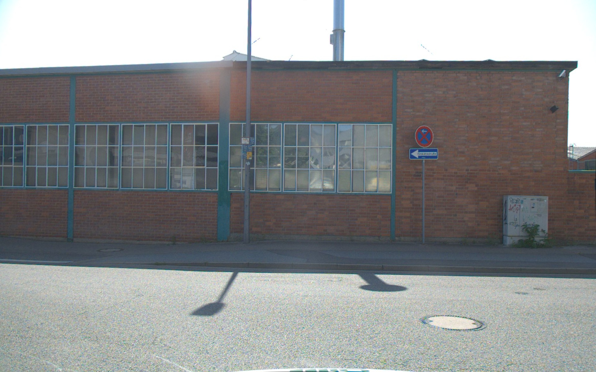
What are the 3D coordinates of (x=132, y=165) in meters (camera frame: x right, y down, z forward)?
(-5.32, -0.53, 15.66)

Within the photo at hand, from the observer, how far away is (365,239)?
14.8 meters

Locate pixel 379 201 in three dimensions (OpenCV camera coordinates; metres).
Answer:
(2.26, 0.53, 14.80)

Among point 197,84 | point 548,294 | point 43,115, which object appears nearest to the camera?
point 548,294

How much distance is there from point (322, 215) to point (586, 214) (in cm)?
763

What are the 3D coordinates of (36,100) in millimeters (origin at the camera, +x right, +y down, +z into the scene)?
(-8703, -2577, 16345)

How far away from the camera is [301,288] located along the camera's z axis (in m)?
8.60

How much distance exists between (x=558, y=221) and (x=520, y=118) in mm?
3043

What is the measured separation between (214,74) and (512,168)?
9.20 m

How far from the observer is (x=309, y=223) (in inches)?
586

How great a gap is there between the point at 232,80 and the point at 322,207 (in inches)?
179

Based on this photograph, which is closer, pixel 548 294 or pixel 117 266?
pixel 548 294

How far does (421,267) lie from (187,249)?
6692 millimetres

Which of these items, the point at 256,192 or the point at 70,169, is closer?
the point at 256,192

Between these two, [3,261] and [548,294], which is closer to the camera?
[548,294]

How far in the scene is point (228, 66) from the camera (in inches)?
586

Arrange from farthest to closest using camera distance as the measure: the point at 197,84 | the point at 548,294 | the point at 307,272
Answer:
the point at 197,84 > the point at 307,272 > the point at 548,294

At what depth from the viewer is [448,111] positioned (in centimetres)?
1469

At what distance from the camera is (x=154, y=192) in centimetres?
1548

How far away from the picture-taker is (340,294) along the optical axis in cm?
802

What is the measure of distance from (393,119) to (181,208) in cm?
688

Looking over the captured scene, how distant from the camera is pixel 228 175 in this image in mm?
15035

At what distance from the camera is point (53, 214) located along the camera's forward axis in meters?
16.1
